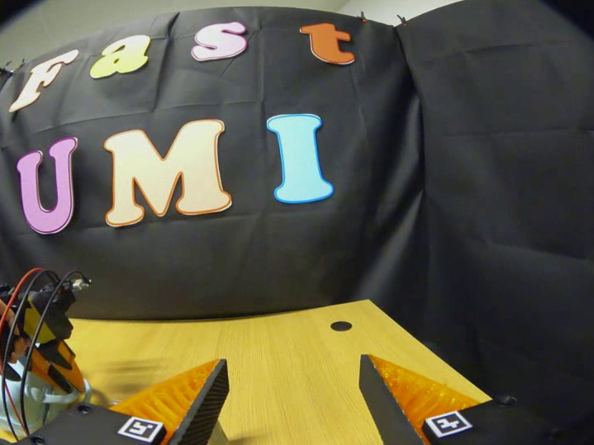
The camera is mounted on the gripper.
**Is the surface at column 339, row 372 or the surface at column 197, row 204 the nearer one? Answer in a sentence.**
Looking at the surface at column 339, row 372 and the surface at column 197, row 204, what sits nearer the lens is the surface at column 339, row 372.

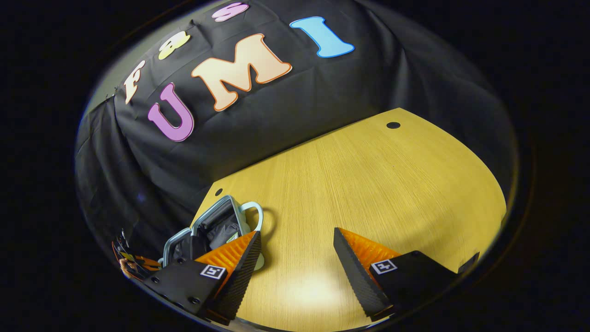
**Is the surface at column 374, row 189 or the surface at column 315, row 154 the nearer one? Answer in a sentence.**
Looking at the surface at column 374, row 189 and the surface at column 315, row 154, what sits nearer the lens is the surface at column 374, row 189.

